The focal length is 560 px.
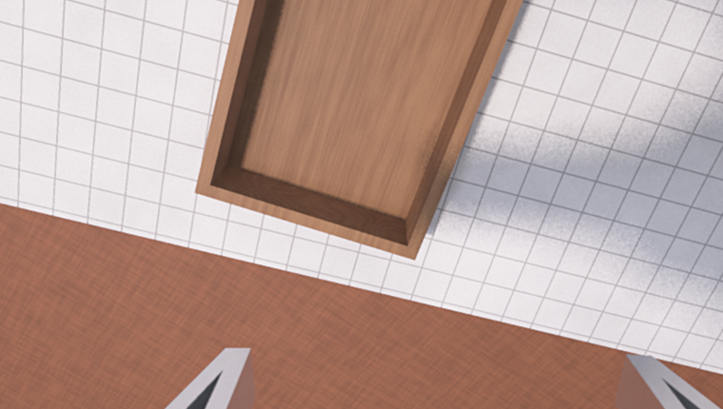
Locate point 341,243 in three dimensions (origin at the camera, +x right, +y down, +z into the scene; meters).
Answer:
(-0.008, 0.017, 0.240)

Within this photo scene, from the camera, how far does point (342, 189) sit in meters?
0.227

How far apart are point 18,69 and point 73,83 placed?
20 millimetres

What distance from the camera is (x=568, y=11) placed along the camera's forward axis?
202 millimetres

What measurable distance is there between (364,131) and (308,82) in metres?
0.028

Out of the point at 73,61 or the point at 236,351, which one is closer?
the point at 236,351

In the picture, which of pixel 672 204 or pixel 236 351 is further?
pixel 672 204

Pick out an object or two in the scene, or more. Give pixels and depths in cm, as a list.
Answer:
- tray (353, 102): 21.4 cm

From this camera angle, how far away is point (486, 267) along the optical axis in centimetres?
24.2

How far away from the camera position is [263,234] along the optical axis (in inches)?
9.41

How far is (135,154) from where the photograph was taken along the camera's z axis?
0.745 ft

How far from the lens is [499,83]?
0.213 meters

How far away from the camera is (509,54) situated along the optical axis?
209 mm

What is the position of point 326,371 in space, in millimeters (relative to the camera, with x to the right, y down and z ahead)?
(-16, 79, 266)

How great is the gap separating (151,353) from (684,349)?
0.811ft

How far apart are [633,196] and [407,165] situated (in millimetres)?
94

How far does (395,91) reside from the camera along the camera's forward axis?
0.212 metres
